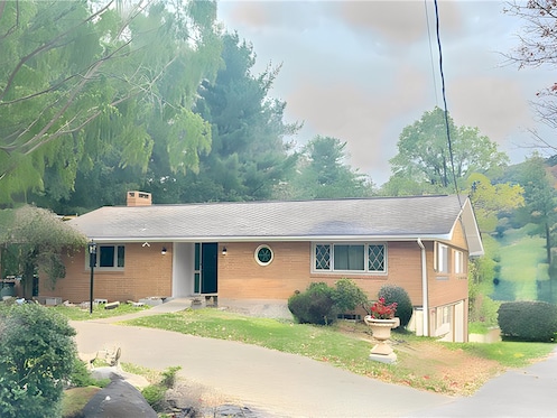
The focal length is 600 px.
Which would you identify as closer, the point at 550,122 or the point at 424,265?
the point at 550,122

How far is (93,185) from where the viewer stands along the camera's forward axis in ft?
82.2

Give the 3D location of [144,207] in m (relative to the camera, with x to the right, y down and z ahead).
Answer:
(-4.49, -0.04, 20.08)

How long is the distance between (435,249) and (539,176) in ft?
13.9

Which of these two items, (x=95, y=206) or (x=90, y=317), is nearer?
(x=90, y=317)

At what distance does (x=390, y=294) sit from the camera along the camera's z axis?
14.1 metres

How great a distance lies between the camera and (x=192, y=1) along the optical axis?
7.42 metres

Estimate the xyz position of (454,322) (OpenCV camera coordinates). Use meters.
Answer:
(5.06, 3.26, 17.23)

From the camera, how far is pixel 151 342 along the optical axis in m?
11.2

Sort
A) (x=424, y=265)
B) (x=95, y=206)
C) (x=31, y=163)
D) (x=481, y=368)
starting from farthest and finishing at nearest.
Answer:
1. (x=95, y=206)
2. (x=424, y=265)
3. (x=481, y=368)
4. (x=31, y=163)

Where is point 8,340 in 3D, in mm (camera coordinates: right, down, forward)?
(-2392, 1161, 5332)

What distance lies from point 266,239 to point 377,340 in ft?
16.1

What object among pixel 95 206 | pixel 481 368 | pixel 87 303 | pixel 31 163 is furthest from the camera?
pixel 95 206

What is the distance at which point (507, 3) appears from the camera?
6.92m

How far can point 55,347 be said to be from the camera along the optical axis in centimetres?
547

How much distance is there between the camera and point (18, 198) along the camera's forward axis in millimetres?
9034

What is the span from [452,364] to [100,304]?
1003cm

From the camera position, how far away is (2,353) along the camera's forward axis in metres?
5.31

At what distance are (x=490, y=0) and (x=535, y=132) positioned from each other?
8.50 ft

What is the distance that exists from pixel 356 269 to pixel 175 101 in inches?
325

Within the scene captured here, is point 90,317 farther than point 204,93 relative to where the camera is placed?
No

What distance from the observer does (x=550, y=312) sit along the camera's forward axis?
12.0m

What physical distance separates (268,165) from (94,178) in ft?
25.9
